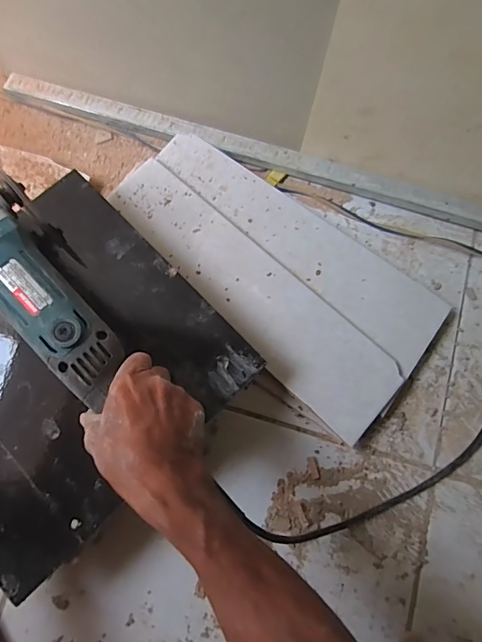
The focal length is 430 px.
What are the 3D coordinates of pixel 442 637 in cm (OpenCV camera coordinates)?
(20.9, 32.8, 44.1)

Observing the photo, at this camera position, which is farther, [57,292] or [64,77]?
[64,77]

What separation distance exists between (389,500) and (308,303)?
0.768 feet

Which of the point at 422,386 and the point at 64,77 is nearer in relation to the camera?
the point at 422,386

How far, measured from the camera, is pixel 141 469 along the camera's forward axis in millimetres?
296

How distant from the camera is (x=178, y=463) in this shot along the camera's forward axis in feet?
1.000

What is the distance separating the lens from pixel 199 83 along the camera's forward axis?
52.9 centimetres

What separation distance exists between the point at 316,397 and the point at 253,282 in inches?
5.79

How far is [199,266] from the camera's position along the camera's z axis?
0.491 metres

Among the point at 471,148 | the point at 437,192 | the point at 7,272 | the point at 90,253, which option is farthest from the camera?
the point at 437,192

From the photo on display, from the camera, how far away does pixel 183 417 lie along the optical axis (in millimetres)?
337

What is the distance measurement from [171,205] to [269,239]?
0.124 metres

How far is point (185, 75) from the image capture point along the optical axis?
0.524 meters

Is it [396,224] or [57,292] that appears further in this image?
[396,224]

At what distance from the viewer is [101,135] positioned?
56.9cm

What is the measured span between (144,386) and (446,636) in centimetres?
41.3

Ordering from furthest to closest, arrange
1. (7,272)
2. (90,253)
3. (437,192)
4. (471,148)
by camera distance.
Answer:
1. (437,192)
2. (471,148)
3. (90,253)
4. (7,272)

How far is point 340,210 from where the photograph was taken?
1.814 feet

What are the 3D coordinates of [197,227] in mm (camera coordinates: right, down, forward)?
(-52, -110, 502)

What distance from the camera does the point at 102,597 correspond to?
0.434 meters

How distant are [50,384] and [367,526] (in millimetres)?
362

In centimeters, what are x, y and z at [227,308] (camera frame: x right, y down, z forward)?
(-1.5, -1.5, 48.3)

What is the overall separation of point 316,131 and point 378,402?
0.334 metres
